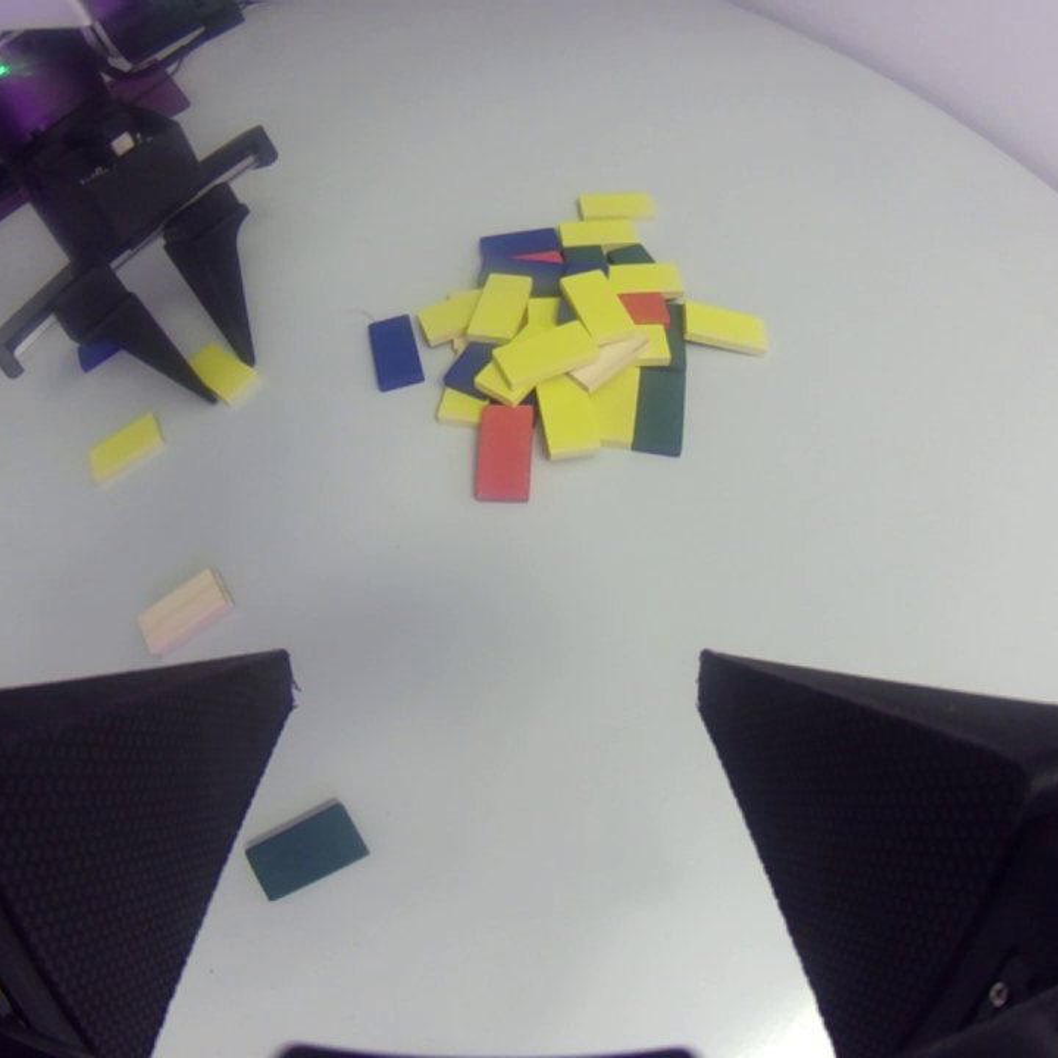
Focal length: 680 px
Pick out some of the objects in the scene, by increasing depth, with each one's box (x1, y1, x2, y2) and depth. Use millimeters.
blue block: [245, 801, 369, 901]; 207 mm
red block: [475, 404, 535, 503]; 280 mm
dark green block: [632, 367, 686, 457]; 287 mm
blue block: [444, 342, 494, 400]; 295 mm
red block: [619, 292, 669, 326]; 309 mm
blue block: [369, 316, 425, 392]; 310 mm

